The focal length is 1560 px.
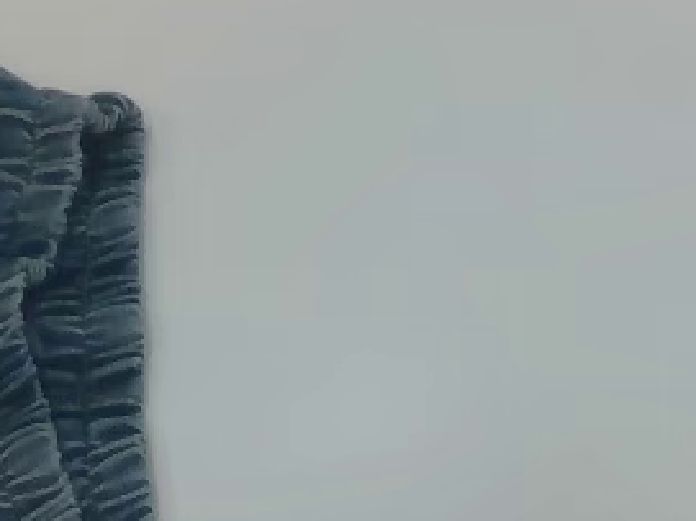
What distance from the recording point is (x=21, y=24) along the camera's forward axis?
61.6cm

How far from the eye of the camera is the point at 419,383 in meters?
0.490

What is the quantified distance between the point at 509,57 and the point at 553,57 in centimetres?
1.6

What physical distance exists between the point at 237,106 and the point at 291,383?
0.406ft

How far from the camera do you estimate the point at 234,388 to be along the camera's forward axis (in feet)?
1.635

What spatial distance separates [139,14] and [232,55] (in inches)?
1.76

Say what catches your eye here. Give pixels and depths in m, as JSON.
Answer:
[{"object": "waistband", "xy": [52, 393], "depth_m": 0.495}]

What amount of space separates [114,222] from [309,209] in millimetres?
66

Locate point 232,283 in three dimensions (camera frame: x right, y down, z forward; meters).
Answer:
(-0.039, 0.008, 0.525)

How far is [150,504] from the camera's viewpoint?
0.471 m

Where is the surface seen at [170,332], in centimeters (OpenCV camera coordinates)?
(-5.8, 2.4, 51.6)

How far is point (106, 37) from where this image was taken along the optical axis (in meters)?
0.605

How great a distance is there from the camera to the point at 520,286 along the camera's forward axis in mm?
508

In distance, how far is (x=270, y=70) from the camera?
58.3 centimetres

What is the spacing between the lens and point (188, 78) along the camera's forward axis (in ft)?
1.924
